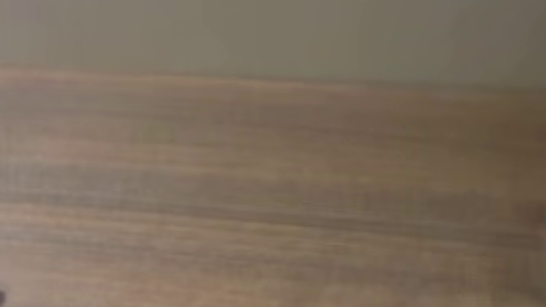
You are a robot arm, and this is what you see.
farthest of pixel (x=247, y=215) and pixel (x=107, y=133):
Pixel (x=107, y=133).
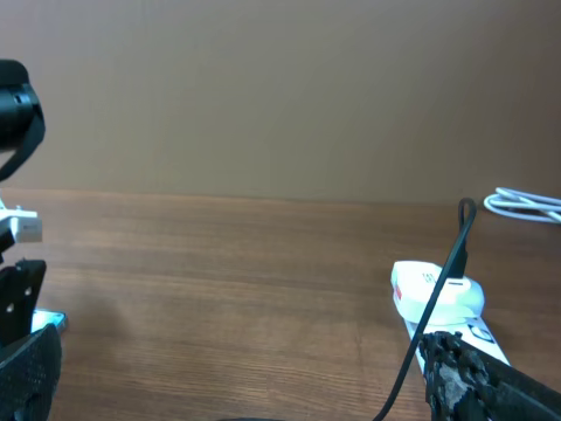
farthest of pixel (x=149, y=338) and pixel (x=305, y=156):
Pixel (x=305, y=156).
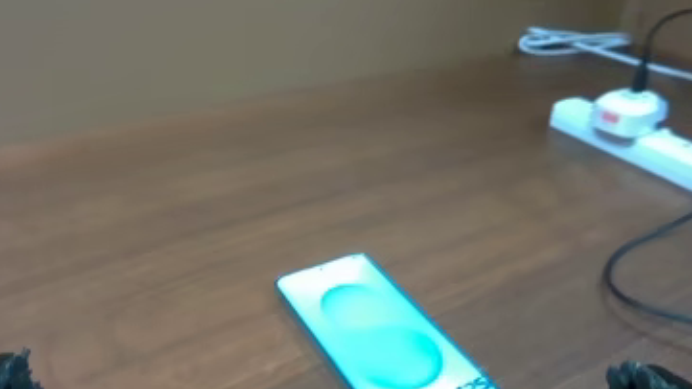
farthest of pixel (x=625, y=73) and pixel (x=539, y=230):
Pixel (x=625, y=73).
